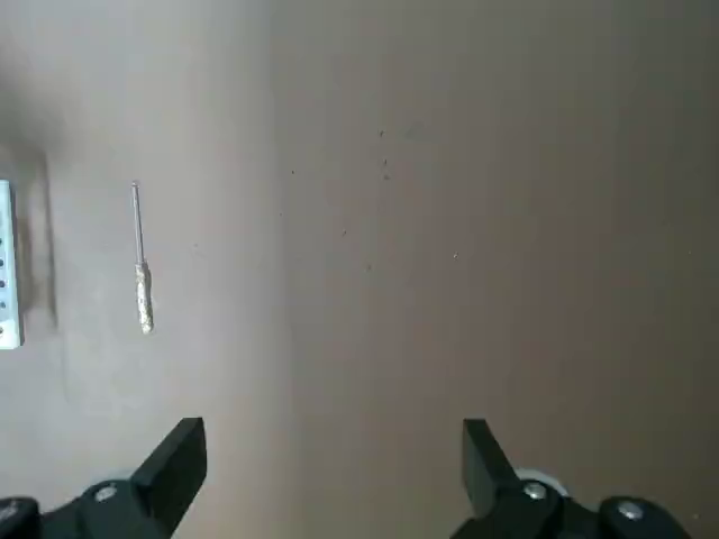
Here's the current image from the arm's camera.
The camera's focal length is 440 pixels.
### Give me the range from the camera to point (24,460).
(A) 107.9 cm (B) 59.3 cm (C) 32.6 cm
(B) 59.3 cm

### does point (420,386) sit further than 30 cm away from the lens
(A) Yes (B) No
(A) Yes

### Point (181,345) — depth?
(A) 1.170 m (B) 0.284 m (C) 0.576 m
(C) 0.576 m

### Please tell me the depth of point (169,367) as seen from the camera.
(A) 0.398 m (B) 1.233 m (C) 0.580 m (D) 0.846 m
(C) 0.580 m

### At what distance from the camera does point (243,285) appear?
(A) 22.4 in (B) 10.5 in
(A) 22.4 in

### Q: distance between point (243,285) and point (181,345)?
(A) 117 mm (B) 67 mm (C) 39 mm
(A) 117 mm

